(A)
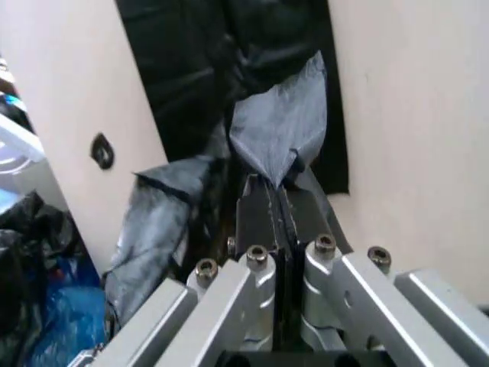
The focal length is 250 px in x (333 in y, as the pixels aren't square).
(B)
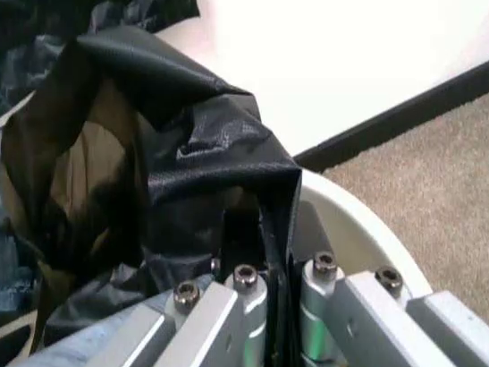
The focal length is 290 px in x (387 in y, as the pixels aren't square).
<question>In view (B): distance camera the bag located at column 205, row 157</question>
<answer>It's roughly 4.6 in from the lens.</answer>
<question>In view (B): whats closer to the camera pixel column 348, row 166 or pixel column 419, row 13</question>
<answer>Pixel column 419, row 13 sits closer.</answer>
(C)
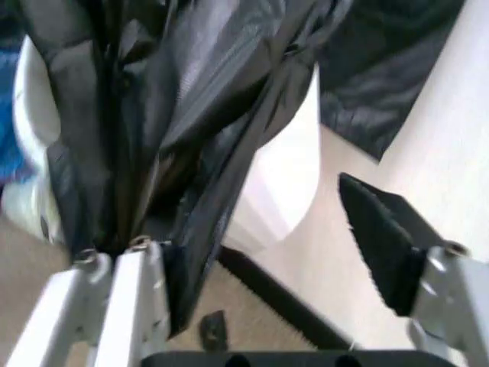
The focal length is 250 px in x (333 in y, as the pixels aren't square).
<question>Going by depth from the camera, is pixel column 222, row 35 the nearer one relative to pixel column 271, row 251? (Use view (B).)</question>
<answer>no</answer>
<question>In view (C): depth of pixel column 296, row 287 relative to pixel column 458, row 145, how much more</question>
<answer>That's about 6.2 in.</answer>
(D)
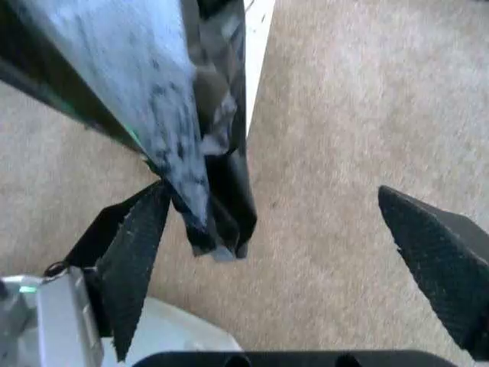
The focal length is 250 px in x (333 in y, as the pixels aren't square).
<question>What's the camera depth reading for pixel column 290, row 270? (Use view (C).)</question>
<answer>Close to 18.7 in.</answer>
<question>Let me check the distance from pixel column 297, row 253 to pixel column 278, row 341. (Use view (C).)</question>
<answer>They're about 5.0 in apart.</answer>
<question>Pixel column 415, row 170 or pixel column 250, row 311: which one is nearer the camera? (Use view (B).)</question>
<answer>It's pixel column 250, row 311.</answer>
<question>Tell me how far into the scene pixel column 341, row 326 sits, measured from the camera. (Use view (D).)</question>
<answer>Maybe 14.0 in.</answer>
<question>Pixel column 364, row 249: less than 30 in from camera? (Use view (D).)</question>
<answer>yes</answer>
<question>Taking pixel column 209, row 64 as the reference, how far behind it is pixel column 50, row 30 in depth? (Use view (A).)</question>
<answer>It's 5.1 in farther away.</answer>
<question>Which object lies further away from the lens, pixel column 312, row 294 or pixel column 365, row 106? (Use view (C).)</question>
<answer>It would be pixel column 312, row 294.</answer>
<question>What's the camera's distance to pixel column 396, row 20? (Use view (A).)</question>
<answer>Close to 15.0 in.</answer>
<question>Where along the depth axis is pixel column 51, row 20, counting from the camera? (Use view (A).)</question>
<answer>Estimated at 21.0 in.</answer>
